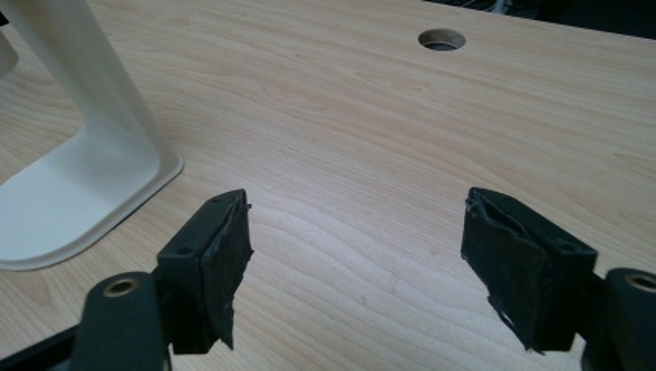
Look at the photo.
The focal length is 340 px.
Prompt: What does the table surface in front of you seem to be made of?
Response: Wood or wood-effect laminate

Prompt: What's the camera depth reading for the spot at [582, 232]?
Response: 20.3 cm

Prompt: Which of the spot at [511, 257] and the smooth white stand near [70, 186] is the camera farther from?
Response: The smooth white stand near [70, 186]

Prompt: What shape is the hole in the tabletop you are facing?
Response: Round

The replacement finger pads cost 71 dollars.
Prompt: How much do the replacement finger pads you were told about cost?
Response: 71 dollars

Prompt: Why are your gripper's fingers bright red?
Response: They aren't red; they're black.

